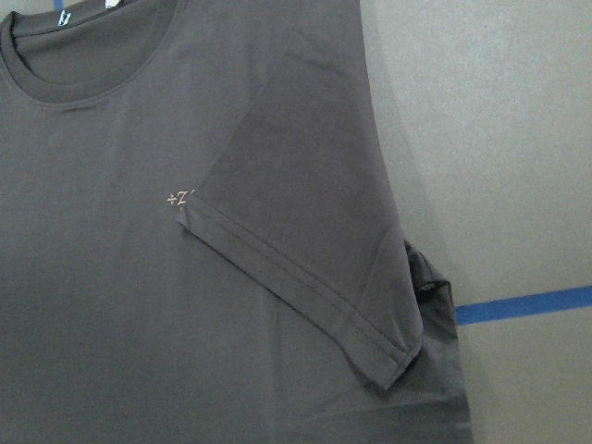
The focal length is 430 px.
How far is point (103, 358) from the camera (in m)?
0.29
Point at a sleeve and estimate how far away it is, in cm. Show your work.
Pixel: (294, 203)
Edges: (185, 226), (390, 186)
Size in the image = sqrt((390 - 185)^2 + (226 - 186)^2) = 209 px
True size: about 14.0 cm
Distance = focal length * true size / size in the image = 430 * 14.0 / 209 = 28.8 cm
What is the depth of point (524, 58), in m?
0.25
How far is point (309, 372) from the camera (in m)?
0.25
